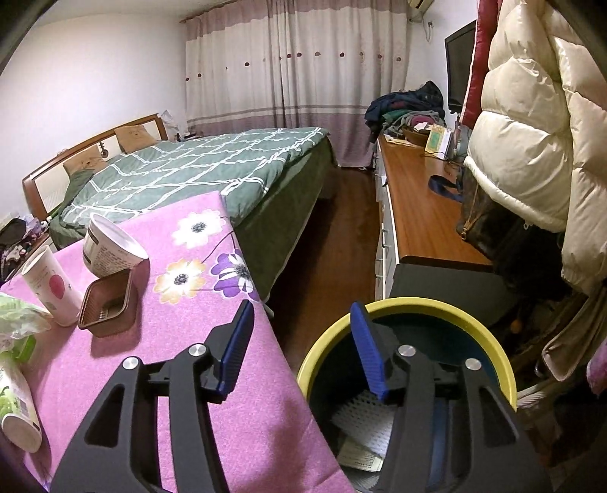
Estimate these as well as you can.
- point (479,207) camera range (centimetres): 46.4
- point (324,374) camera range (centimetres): 21.2
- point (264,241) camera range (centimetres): 85.0
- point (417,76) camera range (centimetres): 191.5
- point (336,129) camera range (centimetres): 244.1
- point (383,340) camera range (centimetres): 8.3
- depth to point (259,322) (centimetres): 18.3
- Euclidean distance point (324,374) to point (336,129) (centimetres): 272.0
